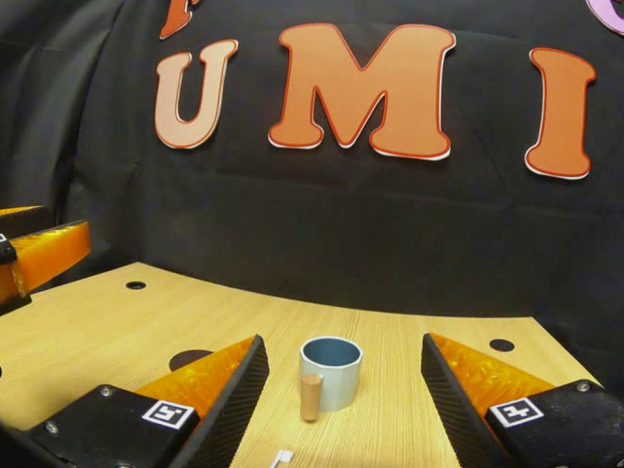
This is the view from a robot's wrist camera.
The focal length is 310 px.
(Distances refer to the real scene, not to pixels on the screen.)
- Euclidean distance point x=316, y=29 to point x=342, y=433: 74.2 centimetres
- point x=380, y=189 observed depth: 53.6 centimetres
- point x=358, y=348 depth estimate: 33.3 centimetres
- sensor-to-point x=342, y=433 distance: 27.3 centimetres
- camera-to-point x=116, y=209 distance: 75.8 centimetres
